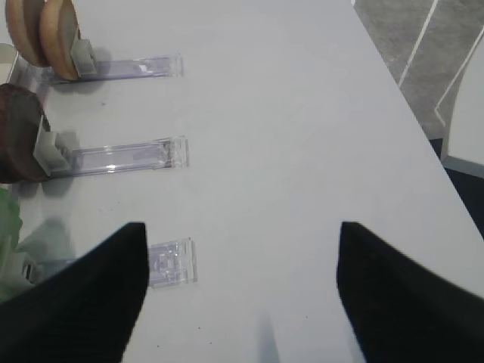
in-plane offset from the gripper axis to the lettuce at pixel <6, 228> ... Left: 18.3cm, down: 7.9cm
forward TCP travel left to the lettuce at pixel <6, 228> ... 14.8cm
